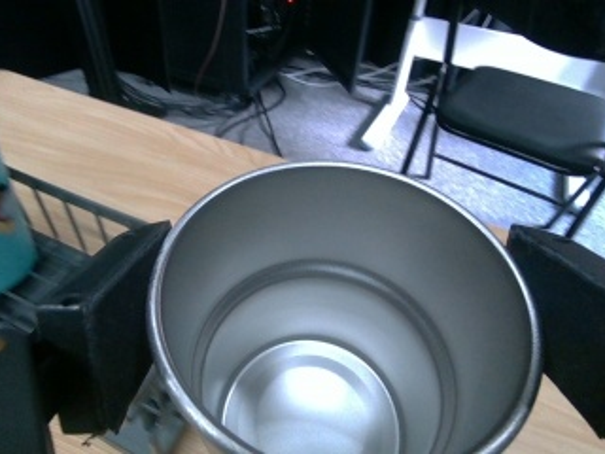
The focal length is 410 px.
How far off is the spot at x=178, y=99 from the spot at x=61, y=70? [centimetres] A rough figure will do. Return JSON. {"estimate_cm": 44}
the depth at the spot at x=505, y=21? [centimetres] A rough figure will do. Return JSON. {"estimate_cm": 80}
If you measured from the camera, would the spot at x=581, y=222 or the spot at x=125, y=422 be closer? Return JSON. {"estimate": "spot at x=125, y=422"}
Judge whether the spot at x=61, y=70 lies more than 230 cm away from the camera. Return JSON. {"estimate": false}
